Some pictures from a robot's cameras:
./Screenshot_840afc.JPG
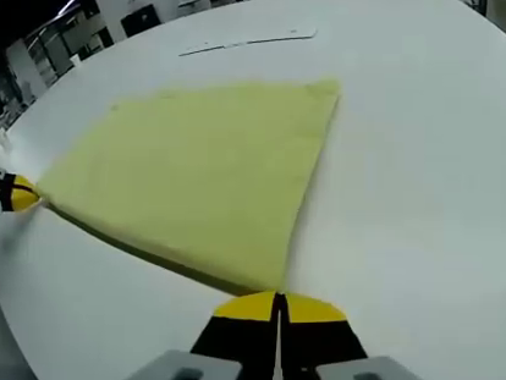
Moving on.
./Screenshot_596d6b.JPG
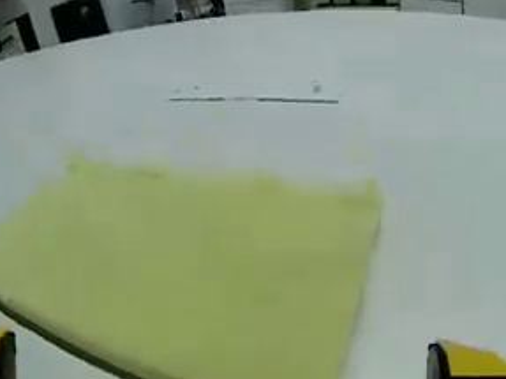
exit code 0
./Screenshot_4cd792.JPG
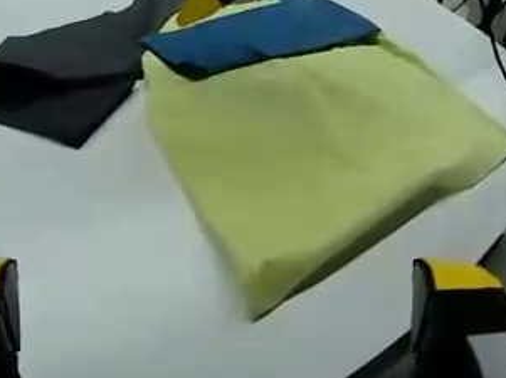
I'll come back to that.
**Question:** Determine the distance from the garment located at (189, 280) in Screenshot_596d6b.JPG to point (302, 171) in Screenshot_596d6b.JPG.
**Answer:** Roughly 16.6 cm in a straight line.

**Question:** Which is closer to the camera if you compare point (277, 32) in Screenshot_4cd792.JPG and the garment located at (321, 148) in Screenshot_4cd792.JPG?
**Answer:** Pretty sure it's the garment located at (321, 148) in Screenshot_4cd792.JPG.

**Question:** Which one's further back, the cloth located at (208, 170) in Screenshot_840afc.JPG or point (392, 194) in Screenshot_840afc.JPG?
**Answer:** The cloth located at (208, 170) in Screenshot_840afc.JPG, it's more distant.

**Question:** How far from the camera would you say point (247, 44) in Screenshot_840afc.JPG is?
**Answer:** About 42.4 cm from the camera.

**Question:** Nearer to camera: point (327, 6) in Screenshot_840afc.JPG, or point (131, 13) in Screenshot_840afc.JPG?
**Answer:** Closer: point (327, 6) in Screenshot_840afc.JPG

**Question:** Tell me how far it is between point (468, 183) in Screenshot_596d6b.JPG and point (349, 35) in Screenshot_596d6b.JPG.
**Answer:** About 52.4 cm, straight-line.

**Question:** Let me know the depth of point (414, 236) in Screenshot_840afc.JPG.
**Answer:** Looks like 13.2 cm.

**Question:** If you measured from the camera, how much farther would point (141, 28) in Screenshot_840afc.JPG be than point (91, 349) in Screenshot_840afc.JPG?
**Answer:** The gap is 197.9 cm.

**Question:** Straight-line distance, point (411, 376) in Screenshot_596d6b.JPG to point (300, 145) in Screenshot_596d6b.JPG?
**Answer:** 28.2 cm

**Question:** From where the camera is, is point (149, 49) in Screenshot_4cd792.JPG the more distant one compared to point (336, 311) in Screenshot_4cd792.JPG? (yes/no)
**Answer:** Yes.

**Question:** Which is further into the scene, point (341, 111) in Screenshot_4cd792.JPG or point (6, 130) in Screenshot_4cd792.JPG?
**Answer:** Point (341, 111) in Screenshot_4cd792.JPG is the more distant one.

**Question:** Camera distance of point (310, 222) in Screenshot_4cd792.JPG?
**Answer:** Looks like 22.6 cm.

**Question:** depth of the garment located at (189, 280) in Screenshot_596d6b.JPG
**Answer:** It's roughly 28.0 cm from the lens.

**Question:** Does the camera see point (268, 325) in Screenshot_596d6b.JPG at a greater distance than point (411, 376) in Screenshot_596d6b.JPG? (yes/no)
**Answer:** Yes.

